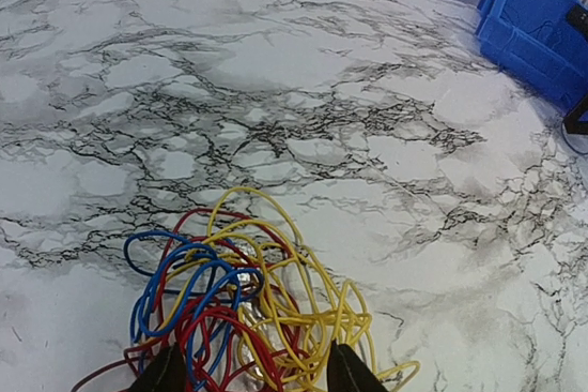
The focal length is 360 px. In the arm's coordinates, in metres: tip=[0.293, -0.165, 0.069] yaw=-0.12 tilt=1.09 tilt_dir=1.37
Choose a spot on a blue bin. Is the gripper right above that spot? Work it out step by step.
Blue bin: pixel (525, 34)
Spot straight below the gripper: (237, 380)
Error right in the picture: about 0.321 m
Error up in the picture: about 0.302 m
Picture right, in the arm's axes = (cos(yaw), sin(yaw)) = (cos(-0.12), sin(-0.12)) = (0.993, -0.120)
Picture up, in the arm's axes = (-sin(yaw), cos(yaw)) = (0.120, 0.993)
Move = error right * picture right + error up * picture up = 0.321 * (0.993, -0.120) + 0.302 * (0.120, 0.993) = (0.355, 0.261) m
Goal = tip + move = (0.293, -0.165) + (0.355, 0.261) = (0.648, 0.096) m
Distance to move = sqrt(0.355^2 + 0.261^2) = 0.441 m
Lined up (within 0.02 m)? 0.441 >= 0.02, so no
